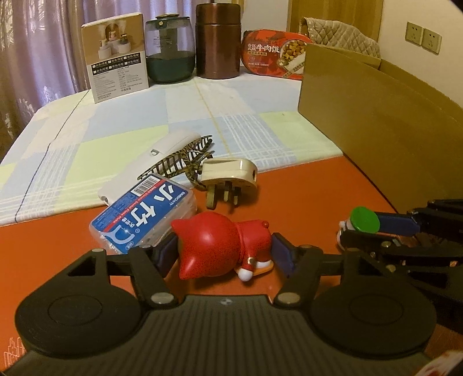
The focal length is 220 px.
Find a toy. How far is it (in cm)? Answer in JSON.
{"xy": [214, 245], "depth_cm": 12.6}
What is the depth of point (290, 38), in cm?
45.1
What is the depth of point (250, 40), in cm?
46.9
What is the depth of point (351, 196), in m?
0.22
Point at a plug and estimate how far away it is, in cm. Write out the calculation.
Pixel: (228, 180)
Opposite edges: (202, 183), (256, 183)
Apparent size = 256 - 202 = 54 px
Physical size ≈ 5.0 cm
Depth = focal length × physical size / apparent size = 220 × 5.0 / 54 = 20.4 cm
